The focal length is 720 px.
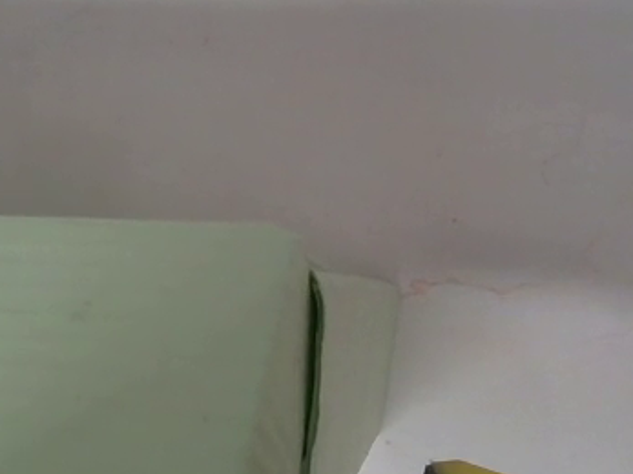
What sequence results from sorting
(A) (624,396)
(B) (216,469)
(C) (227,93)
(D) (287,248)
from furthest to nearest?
(C) (227,93), (A) (624,396), (D) (287,248), (B) (216,469)

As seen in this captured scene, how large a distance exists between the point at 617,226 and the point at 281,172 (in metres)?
0.087

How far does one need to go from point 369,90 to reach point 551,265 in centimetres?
6.5

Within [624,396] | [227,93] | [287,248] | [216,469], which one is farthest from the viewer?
[227,93]

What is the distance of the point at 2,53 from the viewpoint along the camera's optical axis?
21.4 centimetres

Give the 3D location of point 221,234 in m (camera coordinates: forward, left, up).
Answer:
(0.097, 0.013, 0.000)

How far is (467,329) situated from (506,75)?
0.216 feet

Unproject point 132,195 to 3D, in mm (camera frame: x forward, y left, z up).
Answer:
(203, 53, 12)

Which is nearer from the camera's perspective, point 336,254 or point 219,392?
point 219,392

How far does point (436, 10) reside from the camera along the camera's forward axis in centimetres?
19.0

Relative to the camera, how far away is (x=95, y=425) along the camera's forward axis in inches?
3.05

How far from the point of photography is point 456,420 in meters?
0.184

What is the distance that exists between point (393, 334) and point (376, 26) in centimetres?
8.2

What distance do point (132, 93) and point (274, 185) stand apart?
0.051 metres

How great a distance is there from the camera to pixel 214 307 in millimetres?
89

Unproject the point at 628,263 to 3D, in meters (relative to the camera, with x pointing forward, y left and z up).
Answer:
(0.178, -0.077, -0.007)

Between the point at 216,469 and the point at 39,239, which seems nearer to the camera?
the point at 216,469

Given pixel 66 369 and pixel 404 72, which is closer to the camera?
pixel 66 369

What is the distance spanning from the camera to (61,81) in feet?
0.688

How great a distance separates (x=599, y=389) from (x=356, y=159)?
0.084 metres

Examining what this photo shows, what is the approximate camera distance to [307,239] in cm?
19.3

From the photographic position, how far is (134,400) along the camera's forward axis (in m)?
0.079

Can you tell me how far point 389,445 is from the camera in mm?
186
